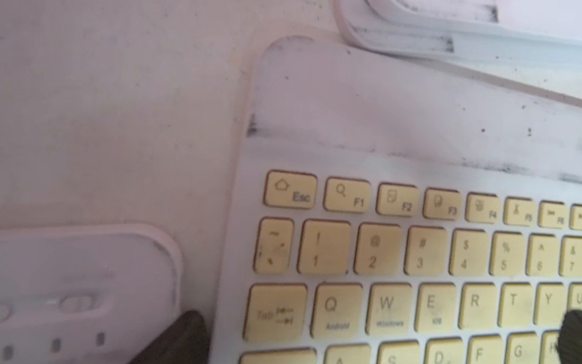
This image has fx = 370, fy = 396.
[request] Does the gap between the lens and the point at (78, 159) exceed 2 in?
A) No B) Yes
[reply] B) Yes
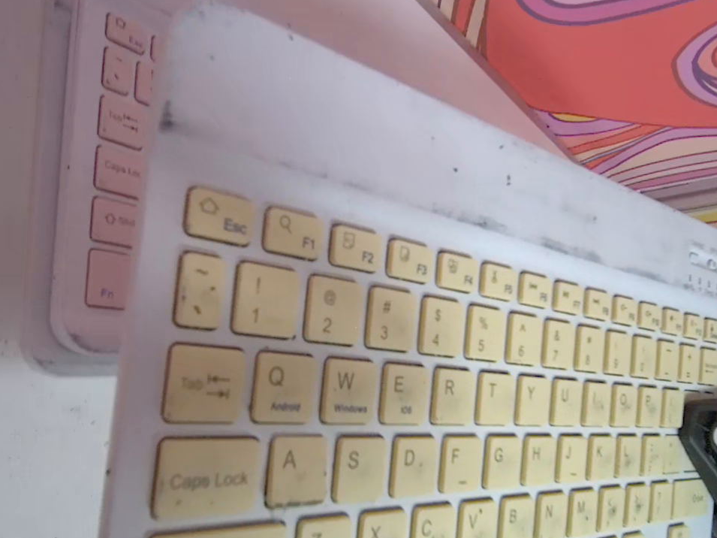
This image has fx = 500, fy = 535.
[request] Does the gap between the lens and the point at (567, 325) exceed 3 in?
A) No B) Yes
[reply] B) Yes
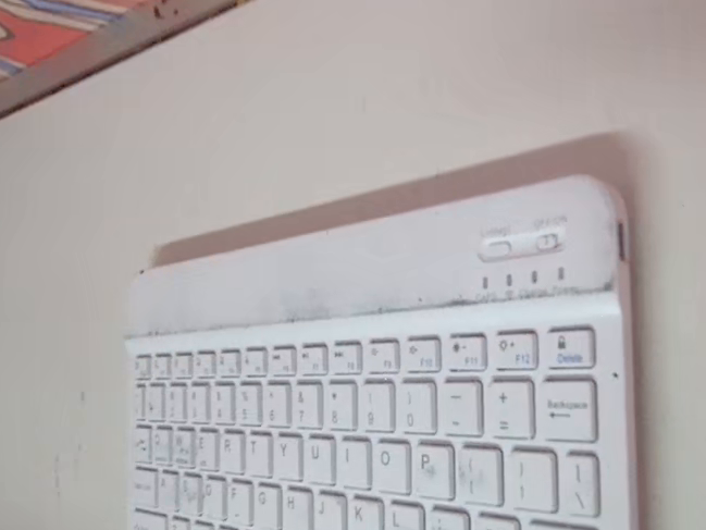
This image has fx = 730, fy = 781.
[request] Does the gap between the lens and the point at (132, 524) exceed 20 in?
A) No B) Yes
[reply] A) No
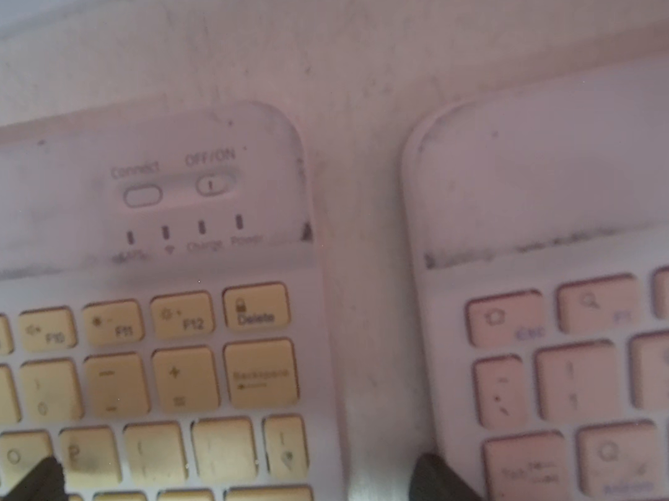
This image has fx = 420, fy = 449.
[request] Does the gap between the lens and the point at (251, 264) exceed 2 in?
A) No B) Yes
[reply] B) Yes
